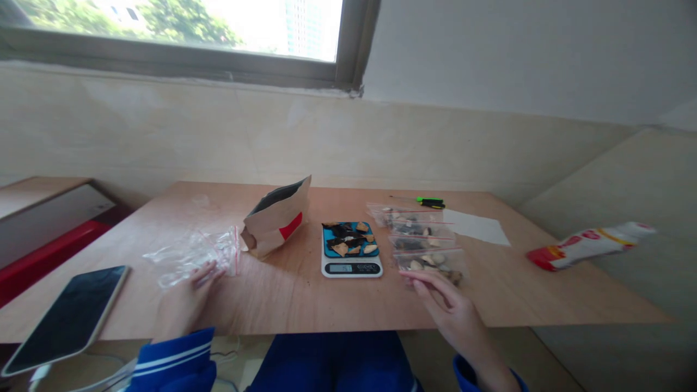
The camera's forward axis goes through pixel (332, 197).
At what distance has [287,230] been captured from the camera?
1.164ft

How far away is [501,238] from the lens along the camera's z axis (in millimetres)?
505

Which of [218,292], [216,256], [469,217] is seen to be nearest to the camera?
[218,292]

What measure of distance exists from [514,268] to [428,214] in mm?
252

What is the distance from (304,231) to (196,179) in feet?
1.590

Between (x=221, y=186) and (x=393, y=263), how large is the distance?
64.4 centimetres

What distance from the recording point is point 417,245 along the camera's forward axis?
42.7 cm

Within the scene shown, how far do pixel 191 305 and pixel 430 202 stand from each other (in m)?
0.693

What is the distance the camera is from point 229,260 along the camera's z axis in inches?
14.87

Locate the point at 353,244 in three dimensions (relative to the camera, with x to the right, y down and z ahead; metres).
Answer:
(0.049, 0.146, 0.407)

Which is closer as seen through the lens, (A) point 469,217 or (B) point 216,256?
(B) point 216,256

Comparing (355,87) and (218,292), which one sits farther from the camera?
(355,87)

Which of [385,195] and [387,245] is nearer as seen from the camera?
[387,245]

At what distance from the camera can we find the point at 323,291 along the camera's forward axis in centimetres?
34.4

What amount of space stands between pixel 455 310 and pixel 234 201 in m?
0.604

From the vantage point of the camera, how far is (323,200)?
0.620m

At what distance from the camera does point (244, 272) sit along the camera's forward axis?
36.4 cm

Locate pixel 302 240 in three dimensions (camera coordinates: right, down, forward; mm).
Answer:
(-78, 148, 449)

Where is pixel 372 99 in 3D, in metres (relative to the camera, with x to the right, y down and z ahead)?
(0.101, -0.333, 0.446)

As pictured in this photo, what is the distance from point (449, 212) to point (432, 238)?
0.216 metres

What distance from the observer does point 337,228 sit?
435 millimetres

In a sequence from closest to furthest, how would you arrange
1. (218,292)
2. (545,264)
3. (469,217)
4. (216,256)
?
(218,292)
(216,256)
(545,264)
(469,217)

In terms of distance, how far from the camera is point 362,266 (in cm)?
38.3
